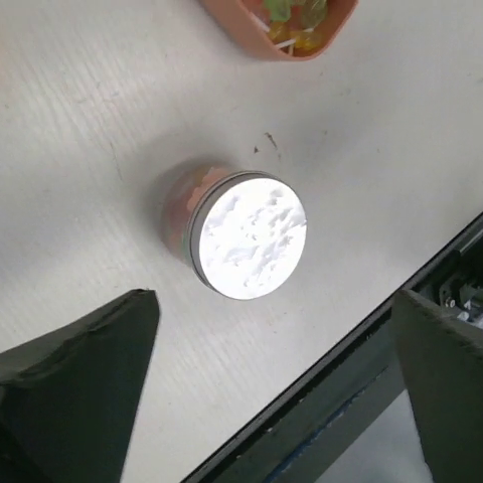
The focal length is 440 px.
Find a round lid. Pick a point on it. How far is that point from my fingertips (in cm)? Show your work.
Where the fingertips would meet: at (273, 299), depth ≈ 14.9 cm
Round lid: at (252, 230), depth ≈ 27.6 cm
Forward = object depth - fingertip depth = 27.6 - 14.9 = 12.7 cm
Right of the fingertips ≈ -1.5 cm
Down from the fingertips ≈ -2.8 cm
Total distance = √(forward² + right² + down²) = √(12.7² + (-1.5)² + (-2.8)²) = 13.1 cm
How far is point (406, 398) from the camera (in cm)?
58.8
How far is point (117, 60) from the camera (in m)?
0.262
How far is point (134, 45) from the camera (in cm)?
26.6
